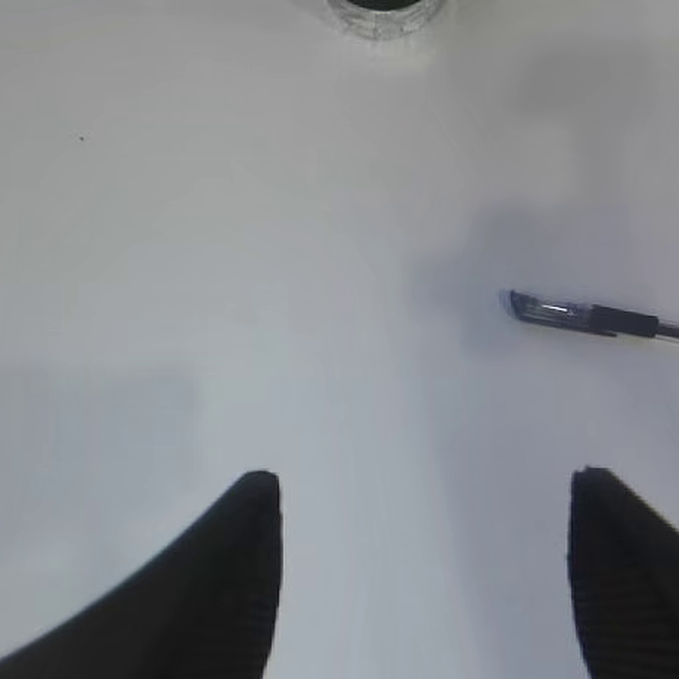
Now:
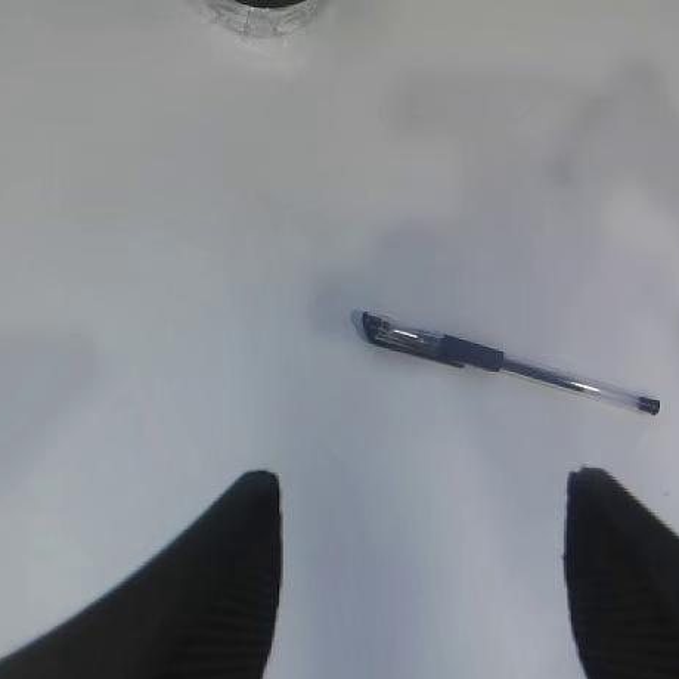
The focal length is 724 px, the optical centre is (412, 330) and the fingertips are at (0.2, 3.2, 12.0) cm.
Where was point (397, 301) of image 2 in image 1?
[534, 277]
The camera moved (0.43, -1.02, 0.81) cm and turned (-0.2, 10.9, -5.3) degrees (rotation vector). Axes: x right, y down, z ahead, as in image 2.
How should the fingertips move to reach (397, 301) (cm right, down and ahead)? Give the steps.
Same point in image 1: (534, 277)
Lens distortion: small
Without the rotation = (534, 277) rotated by (0.2, -10.9, 5.3) degrees = (400, 280)
Shift in y = 280 − 301 = -21 px
Pixels from centre = 280 − 330 = -50 px
Depth = (focal length × move down − pixels from centre × move ahead) / shift = (724 × (-1.02) − (-50) × 0.81) / (-21) = (-738.48 − (-40.5)) / (-21) = -697.98 / (-21) = 33.2 cm
Right of the camera = (x − centre x) × depth / focal length = (397 − 412) × 33.2 / 724 = -0.7 cm
Down from the camera = (y − centre y) × depth / focal length = (301 − 330) × 33.2 / 724 = -1.3 cm
From the fingertips = (right, down, depth) − fingertips = (-0.7, -1.3, 33.2) − (0.2, 3.2, 12.0) = (-0.9, -4.5, 21.2) cm
Between the fingers? no
